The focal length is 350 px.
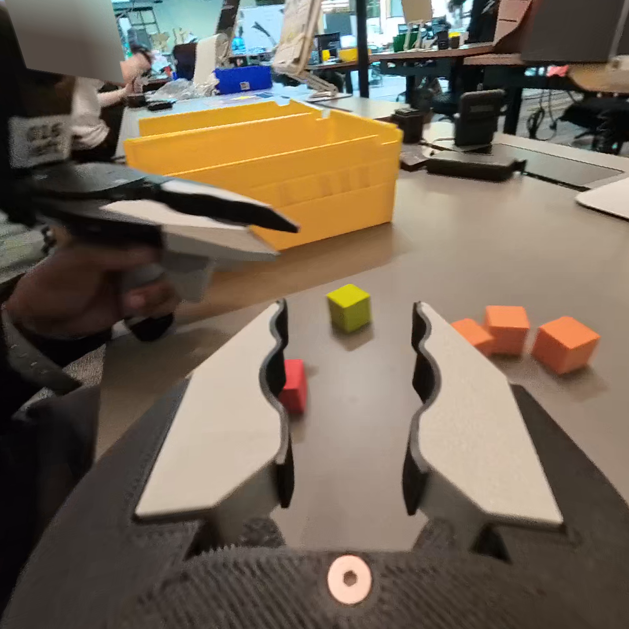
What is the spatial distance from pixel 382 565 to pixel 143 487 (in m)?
0.046

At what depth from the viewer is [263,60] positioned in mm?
5125

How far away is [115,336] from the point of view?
0.331 metres

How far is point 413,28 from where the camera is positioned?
255.7 cm

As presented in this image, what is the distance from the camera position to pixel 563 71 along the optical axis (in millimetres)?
1659

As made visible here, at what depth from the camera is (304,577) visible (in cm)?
4.8

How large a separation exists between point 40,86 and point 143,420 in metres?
0.233

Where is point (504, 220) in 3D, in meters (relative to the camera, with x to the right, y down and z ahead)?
(0.231, -0.110, 0.409)

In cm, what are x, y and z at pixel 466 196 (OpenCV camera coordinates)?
(21.8, -16.2, 48.5)

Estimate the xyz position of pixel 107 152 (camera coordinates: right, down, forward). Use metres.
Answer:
(-1.105, -0.869, 2.148)

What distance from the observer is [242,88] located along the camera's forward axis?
1953 mm

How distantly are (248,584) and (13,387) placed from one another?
0.312 metres

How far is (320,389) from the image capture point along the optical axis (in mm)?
239

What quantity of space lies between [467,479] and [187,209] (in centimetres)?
26.1

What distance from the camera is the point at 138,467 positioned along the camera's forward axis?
7.2cm

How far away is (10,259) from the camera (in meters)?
2.494
